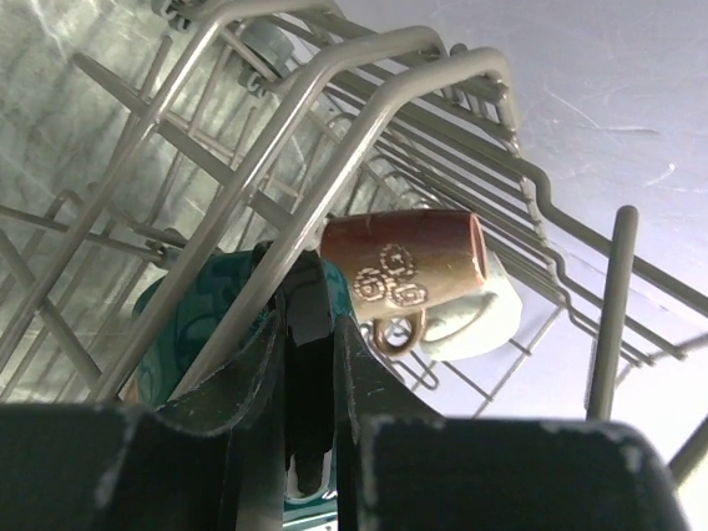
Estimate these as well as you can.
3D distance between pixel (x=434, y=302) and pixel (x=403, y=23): 148 mm
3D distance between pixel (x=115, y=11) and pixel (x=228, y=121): 82 mm
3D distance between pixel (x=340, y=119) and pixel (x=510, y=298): 193 mm
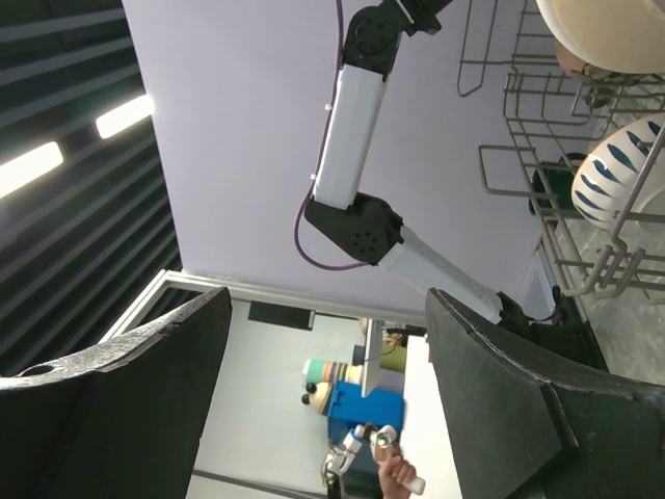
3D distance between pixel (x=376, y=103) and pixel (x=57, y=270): 2358 mm
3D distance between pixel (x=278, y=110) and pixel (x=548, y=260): 606 mm
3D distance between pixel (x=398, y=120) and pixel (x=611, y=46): 523 mm
